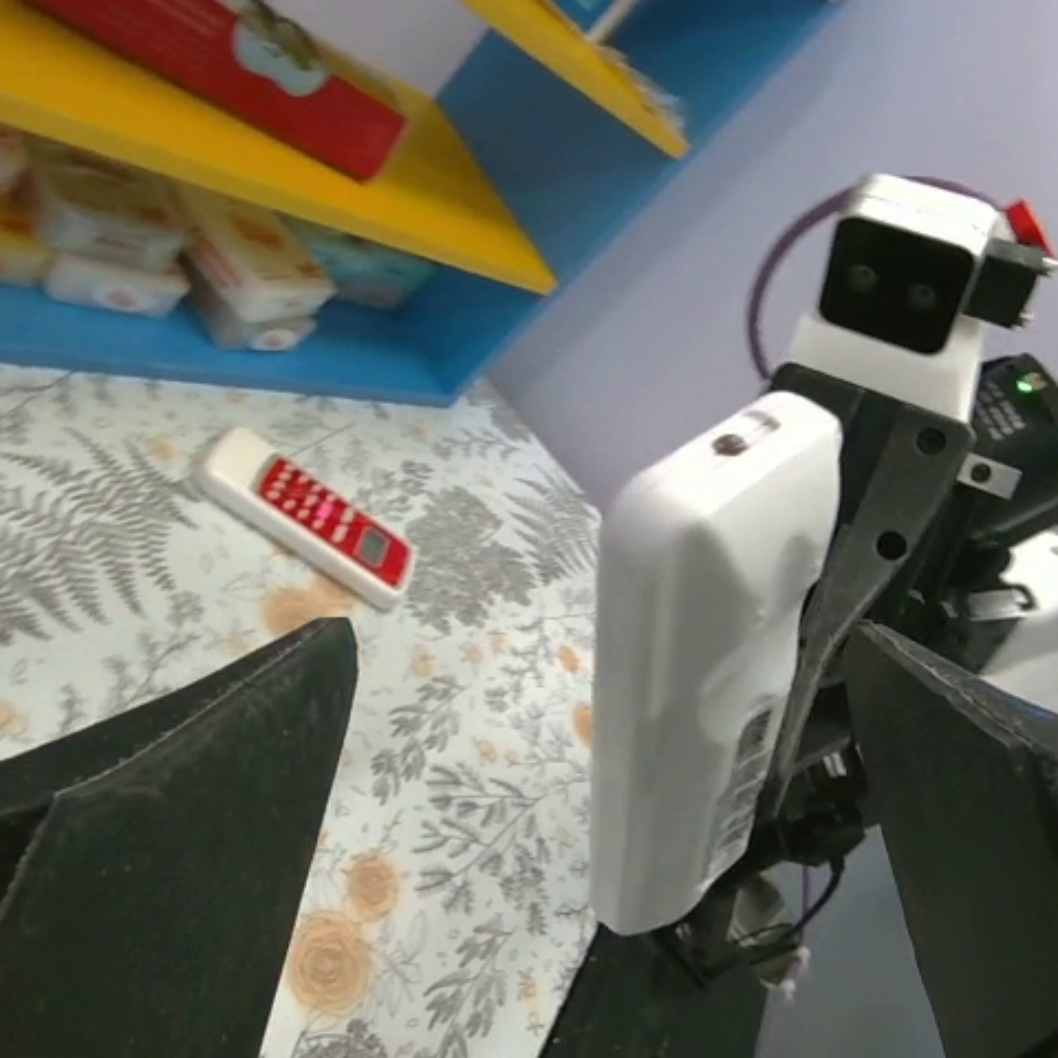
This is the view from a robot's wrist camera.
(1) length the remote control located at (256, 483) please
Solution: I make the remote control located at (256, 483) about 5.1 in.
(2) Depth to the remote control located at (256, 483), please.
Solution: 18.7 in from the camera.
